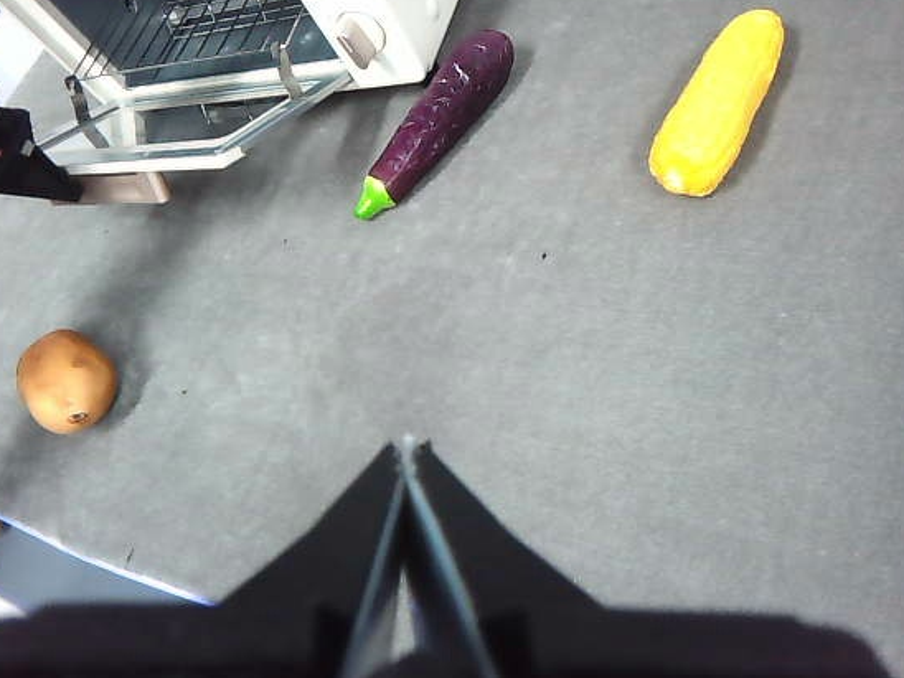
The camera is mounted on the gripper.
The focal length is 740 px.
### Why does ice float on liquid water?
Ice floats because it is less dense than liquid water.

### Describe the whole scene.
The camera looks down at a grey surface, with the dark jaws of a gripper at the bottom of the view. A white toaster oven with an open door and a wire rack is at the top left, with a purple eggplant beside it. A long yellow item lies at the upper right, and a round orange-brown item sits on the left.

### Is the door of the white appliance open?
Yes, its door is open.

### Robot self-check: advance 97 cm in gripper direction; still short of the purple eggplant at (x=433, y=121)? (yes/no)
no

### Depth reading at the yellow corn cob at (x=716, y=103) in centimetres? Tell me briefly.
Depth: 41.5 cm.

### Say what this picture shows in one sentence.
A gripper is held over a grey surface with a purple eggplant, a long yellow vegetable-like item, a round orange-brown item and a white toaster oven with its door open.

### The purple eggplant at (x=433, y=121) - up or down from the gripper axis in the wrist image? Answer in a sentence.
Shift up, then it points at the purple eggplant at (x=433, y=121).

